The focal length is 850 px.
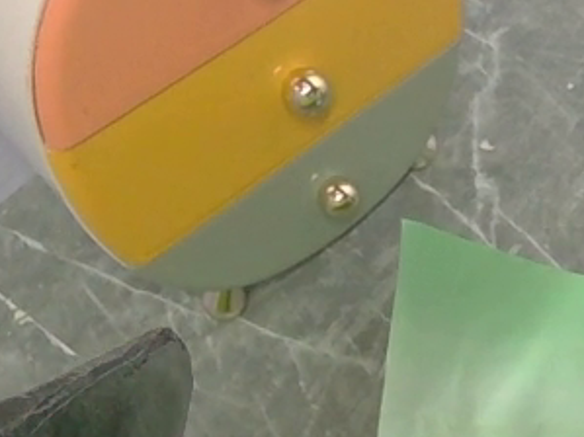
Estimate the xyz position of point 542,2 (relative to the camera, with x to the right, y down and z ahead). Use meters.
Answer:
(0.188, -0.163, 0.617)

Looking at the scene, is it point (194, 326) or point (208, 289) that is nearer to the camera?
point (208, 289)

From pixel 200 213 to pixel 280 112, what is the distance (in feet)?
0.20

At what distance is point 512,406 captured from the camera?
0.24 metres

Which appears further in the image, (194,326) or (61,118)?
(194,326)

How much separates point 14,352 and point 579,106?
385mm

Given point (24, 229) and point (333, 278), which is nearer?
point (333, 278)

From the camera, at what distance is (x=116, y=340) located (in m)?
0.52

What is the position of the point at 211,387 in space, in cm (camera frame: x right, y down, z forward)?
(-4.2, 9.4, 48.5)

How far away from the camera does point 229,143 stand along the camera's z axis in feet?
1.35

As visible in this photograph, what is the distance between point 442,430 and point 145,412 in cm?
11.4

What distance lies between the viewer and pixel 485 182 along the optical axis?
523mm

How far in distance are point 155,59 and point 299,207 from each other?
130 millimetres

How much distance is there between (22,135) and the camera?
386 millimetres

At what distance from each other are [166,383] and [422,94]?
14.08 inches

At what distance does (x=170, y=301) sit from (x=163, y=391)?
15.46 inches

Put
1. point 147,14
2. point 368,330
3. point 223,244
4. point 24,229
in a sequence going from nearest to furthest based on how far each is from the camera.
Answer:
point 147,14 → point 223,244 → point 368,330 → point 24,229

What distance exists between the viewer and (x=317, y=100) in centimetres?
40.7

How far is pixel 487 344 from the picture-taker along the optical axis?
0.800ft

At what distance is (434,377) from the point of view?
0.23 m

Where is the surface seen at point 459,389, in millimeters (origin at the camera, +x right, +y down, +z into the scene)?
(48, 48, 234)

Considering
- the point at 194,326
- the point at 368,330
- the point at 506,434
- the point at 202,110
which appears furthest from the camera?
the point at 194,326

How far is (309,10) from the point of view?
0.40 metres
